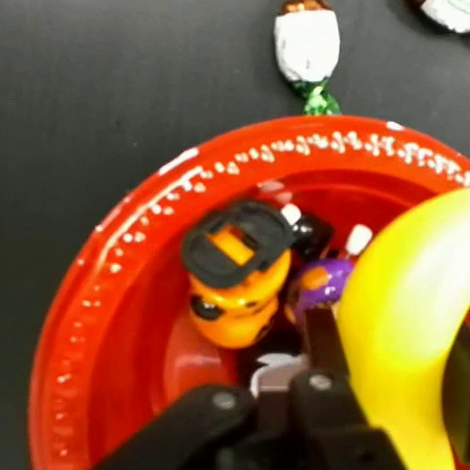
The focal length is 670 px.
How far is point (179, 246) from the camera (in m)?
0.192
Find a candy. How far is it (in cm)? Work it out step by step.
Position in the image: (305, 22)
Opposite edges: (274, 34), (338, 34)
Size in pixels = 338 - 274 = 64 px
True size ~ 2.1 cm
Distance = focal length * true size / size in pixels = 670 * 2.1 / 64 = 22.0 cm
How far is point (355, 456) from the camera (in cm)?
9.7
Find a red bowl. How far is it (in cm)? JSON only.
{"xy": [353, 167], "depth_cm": 18.9}
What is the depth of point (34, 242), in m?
0.234
